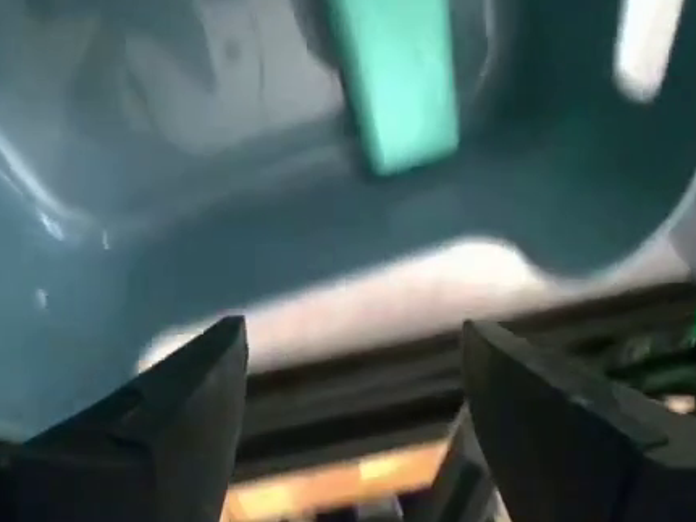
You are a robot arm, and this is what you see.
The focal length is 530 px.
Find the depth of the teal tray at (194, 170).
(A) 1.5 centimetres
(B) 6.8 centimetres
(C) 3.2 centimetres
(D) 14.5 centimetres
D
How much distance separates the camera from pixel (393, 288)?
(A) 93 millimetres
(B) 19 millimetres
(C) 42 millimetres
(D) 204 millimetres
D
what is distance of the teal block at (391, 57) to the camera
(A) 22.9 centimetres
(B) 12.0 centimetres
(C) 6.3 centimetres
B
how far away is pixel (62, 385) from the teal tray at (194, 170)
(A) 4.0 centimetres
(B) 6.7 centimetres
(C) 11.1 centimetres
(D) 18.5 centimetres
B
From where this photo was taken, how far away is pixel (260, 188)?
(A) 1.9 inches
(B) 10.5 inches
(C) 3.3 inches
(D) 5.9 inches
D
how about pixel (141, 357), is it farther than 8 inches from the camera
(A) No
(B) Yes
A
